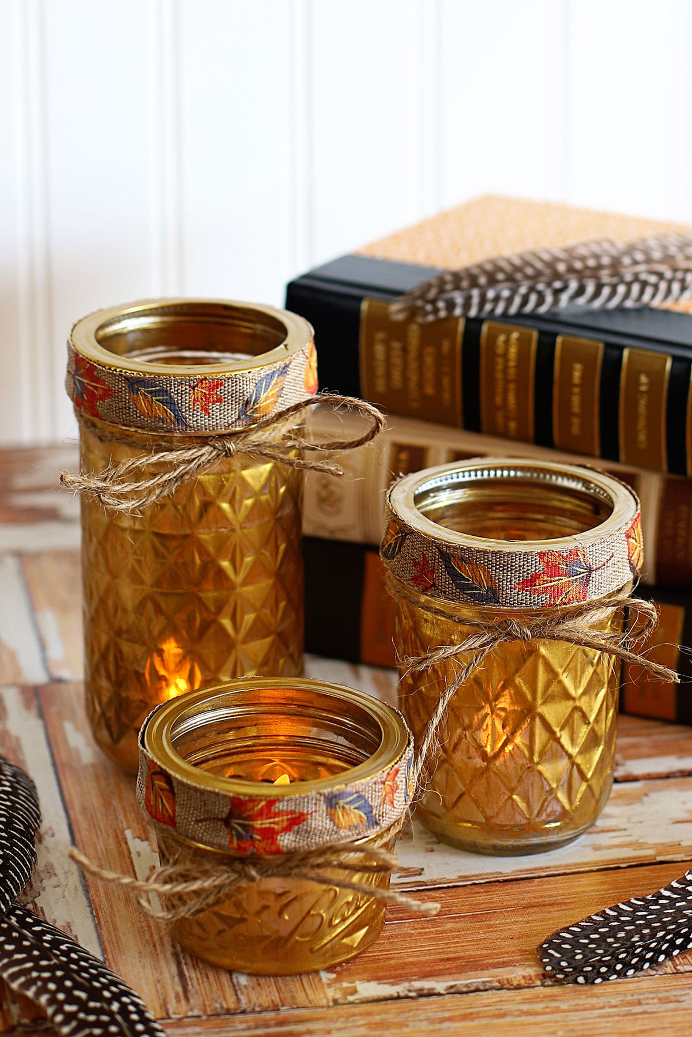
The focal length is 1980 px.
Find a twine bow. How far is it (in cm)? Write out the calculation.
Pixel: (237, 871)
Opposite edges: (79, 865), (402, 868)
Apparent size = √((402 - 79)² + (868 - 865)²) = 323 px
Actual size ≈ 8.2 cm
Depth = focal length × actual size / apparent size = 1980 × 8.2 / 323 = 50.3 cm
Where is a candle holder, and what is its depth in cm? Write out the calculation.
Pixel: (205, 528)
Opposite edges: (134, 768), (196, 300)
Apparent size = √((196 - 134)² + (768 - 300)²) = 472 px
Actual size ≈ 14.1 cm
Depth = focal length × actual size / apparent size = 1980 × 14.1 / 472 = 59.1 cm
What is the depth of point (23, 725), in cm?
65.4
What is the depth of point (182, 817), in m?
0.50
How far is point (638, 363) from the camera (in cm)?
63.5
